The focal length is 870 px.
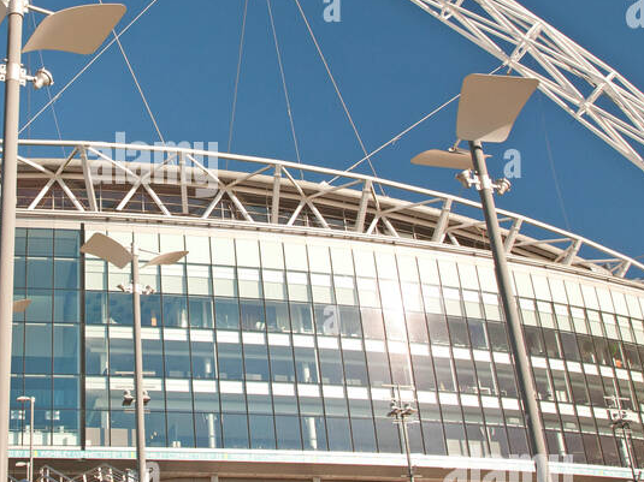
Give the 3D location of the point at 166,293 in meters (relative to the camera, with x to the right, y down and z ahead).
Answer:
(-7.86, 2.70, 43.31)

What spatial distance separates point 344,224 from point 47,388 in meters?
25.2

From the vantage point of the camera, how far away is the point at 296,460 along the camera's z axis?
42137mm

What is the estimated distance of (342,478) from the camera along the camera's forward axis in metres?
44.2

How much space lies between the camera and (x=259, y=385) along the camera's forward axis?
4338 centimetres

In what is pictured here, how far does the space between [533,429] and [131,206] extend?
1614 inches

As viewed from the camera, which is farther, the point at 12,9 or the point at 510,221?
the point at 510,221

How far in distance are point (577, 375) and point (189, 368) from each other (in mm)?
23846

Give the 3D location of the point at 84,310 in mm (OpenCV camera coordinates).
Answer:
(-11867, 3540, 42278)

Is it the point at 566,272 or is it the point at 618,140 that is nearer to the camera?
the point at 618,140

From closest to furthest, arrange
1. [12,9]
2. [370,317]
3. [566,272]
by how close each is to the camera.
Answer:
[12,9] → [370,317] → [566,272]

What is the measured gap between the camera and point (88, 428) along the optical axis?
3965 cm

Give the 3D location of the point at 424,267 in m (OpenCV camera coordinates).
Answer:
(5.52, 1.48, 51.09)

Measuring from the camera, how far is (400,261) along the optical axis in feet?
165

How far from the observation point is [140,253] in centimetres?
4410

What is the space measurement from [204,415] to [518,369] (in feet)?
92.4

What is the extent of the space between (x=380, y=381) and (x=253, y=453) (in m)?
8.42

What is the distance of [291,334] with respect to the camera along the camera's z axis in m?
45.6

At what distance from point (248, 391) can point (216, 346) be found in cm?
270

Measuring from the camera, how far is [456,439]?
4686cm

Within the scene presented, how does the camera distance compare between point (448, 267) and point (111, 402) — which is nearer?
point (111, 402)

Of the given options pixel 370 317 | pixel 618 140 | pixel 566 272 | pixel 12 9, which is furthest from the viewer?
pixel 566 272

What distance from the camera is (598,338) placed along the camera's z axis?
56.4 m
